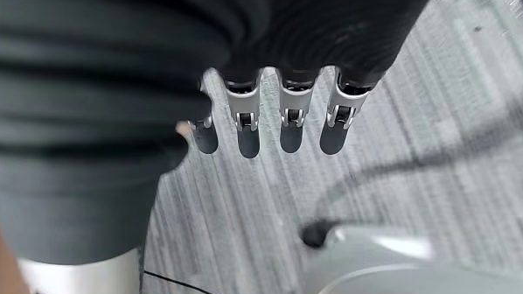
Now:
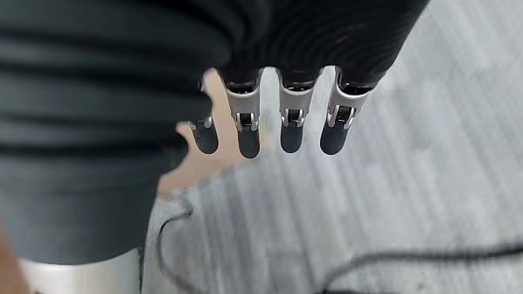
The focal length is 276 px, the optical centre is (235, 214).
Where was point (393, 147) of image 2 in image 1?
[315, 116]
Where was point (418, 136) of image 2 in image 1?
hidden
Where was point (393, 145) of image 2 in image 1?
[314, 115]
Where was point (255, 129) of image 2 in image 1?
on the gripper
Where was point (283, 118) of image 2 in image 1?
on the gripper
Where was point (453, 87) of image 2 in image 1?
hidden
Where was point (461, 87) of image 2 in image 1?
hidden
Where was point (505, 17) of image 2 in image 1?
out of view
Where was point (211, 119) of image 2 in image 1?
on the gripper
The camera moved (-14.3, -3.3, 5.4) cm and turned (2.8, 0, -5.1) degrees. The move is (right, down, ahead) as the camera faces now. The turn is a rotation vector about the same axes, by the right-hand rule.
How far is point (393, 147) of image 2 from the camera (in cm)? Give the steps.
Match in image 1: (315, 116)
Lens distortion: small
Corrected for the turn = (315, 116) rotated by (-2.8, 0, 5.1) degrees = (321, 138)
Shift in x = 321 - 393 = -72 px
Pixels from centre = 321 - 235 = 86 px
Depth = (focal length · move right - pixels from centre · move ahead) / shift = (276 · (-14.3) - 86 · 5.4) / (-72) = (-3946.8 - 464.4) / (-72) = -4411.2 / (-72) = 61.3 cm
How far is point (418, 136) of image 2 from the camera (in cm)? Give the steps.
Match in image 1: hidden, so can't triangulate
Estimated depth ≈ 61.1 cm
